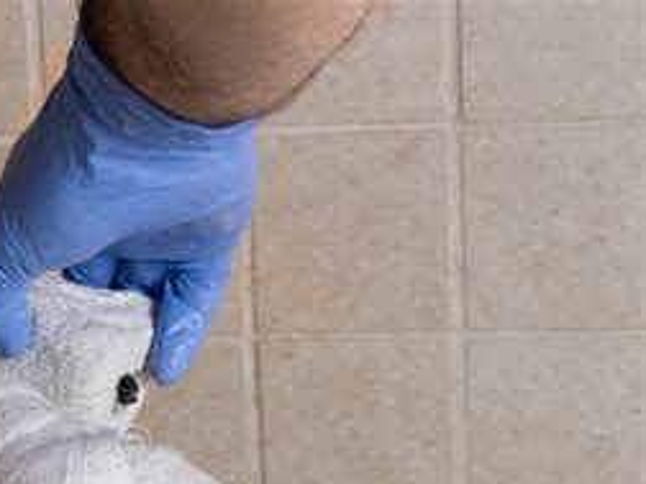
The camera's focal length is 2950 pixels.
which one is more distant the beige ceramic tile at x=352, y=231 or the glove cuff at x=139, y=108
Return JSON. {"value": "beige ceramic tile"}
Are the camera and the blue latex glove at x=114, y=213 separated by more than 50 centimeters? Return JSON. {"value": true}
Looking at this photo, what's the depth of pixel x=270, y=231? I need it in centimetres. Return JSON. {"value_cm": 162}
Can you tell how far pixel x=80, y=439 is from the camera? I need it in centimetres. Return JSON. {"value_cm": 106}
